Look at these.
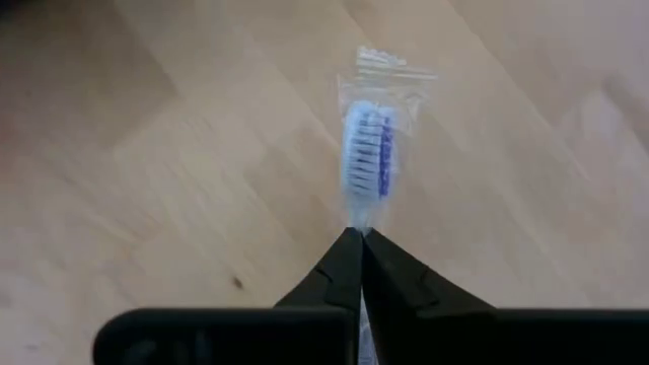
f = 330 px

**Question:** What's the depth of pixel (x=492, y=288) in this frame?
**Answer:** about 152 mm

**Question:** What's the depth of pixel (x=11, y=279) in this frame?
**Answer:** about 153 mm

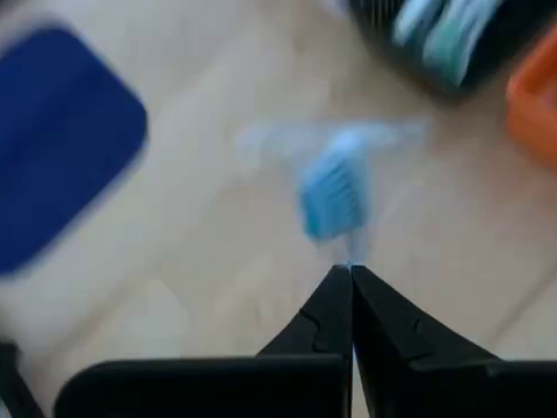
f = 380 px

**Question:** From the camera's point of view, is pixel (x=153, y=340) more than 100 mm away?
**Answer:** yes

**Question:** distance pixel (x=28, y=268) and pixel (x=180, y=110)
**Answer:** about 165 mm

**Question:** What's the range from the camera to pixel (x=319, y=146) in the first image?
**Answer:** about 158 mm

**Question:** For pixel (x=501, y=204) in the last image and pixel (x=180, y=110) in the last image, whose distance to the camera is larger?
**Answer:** pixel (x=180, y=110) in the last image

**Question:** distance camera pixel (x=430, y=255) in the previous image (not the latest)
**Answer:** about 153 mm

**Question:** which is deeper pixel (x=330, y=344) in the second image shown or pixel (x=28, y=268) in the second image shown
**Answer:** pixel (x=28, y=268) in the second image shown

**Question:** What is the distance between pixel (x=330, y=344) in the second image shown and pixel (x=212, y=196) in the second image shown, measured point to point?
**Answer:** about 224 mm

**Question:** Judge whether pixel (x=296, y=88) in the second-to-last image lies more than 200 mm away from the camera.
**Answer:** no

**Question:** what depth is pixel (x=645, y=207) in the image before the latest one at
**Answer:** about 155 mm

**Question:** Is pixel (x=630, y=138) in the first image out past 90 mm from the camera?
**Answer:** yes

